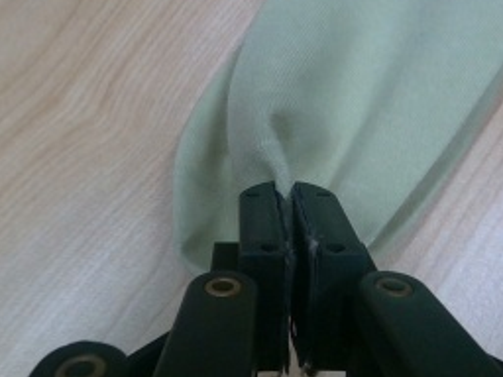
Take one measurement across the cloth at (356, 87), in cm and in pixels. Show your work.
True size: about 7.9 cm
Edge pixels: (259, 12), (453, 162)
Size in the image = sqrt((453 - 259)^2 + (162 - 12)^2) = 245 px
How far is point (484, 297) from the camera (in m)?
0.12
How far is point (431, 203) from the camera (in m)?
0.13
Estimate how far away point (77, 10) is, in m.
0.16
